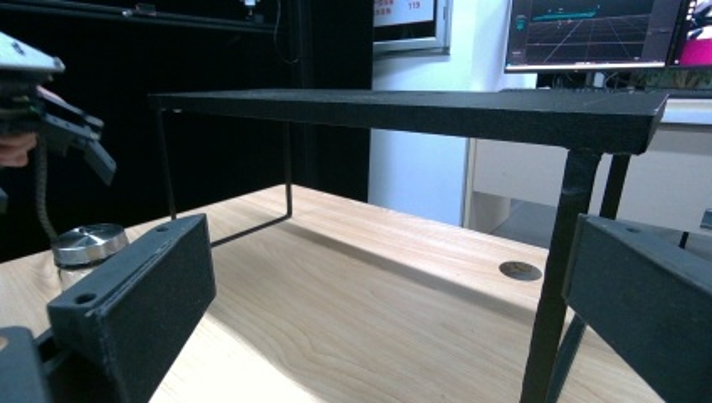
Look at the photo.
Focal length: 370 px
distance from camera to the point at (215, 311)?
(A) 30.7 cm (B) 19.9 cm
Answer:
(A)
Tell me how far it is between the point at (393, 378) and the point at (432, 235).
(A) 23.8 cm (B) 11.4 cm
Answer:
(A)
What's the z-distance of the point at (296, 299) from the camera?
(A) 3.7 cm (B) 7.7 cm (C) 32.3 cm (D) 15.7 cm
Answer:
(C)
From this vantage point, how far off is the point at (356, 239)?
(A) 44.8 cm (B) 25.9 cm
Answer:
(A)
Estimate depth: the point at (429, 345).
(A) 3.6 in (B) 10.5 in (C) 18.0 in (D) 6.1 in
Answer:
(B)
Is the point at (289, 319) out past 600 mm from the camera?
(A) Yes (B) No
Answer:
(B)
